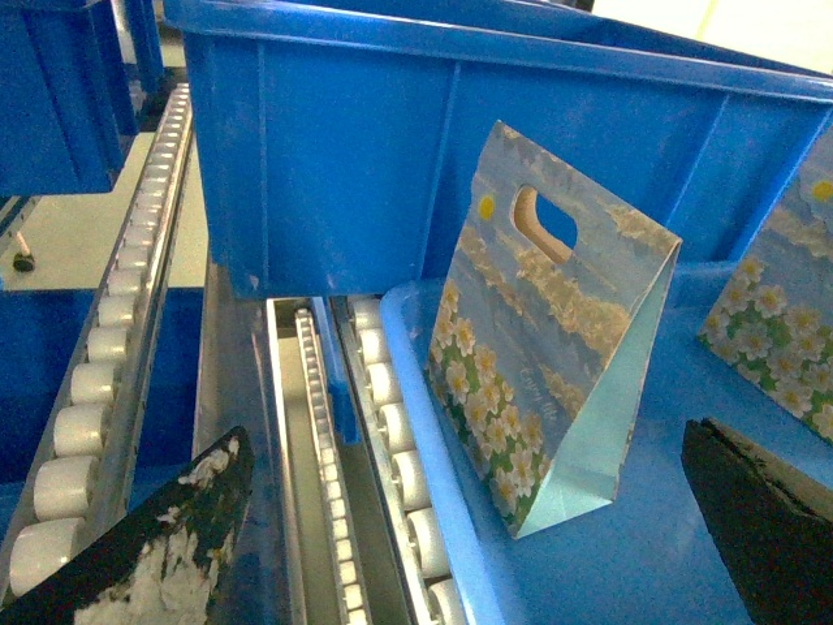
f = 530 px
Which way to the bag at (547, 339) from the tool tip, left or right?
Right

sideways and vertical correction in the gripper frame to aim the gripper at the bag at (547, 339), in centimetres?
3.9 centimetres to the right and 4.3 centimetres down

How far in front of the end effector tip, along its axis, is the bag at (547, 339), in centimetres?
10.5 centimetres

